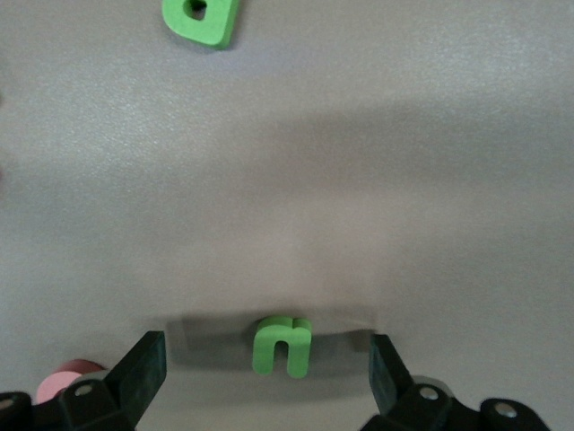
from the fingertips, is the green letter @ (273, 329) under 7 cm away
Yes.
